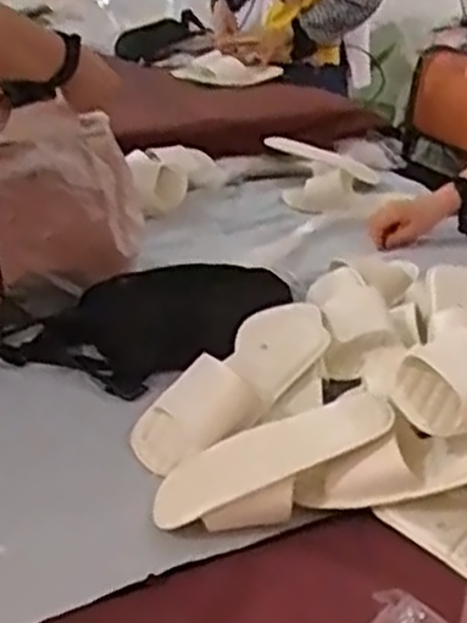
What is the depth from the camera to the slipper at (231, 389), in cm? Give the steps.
Opposite edges: (137, 459), (320, 314)
Physical size across the line of sight ≈ 25.0 cm
Size in the image = sqrt((320 - 137)^2 + (459 - 314)^2) = 233 px
Focal length ≈ 860 px
Depth = focal length * physical size / size in the image = 860 * 25.0 / 233 = 92.3 cm
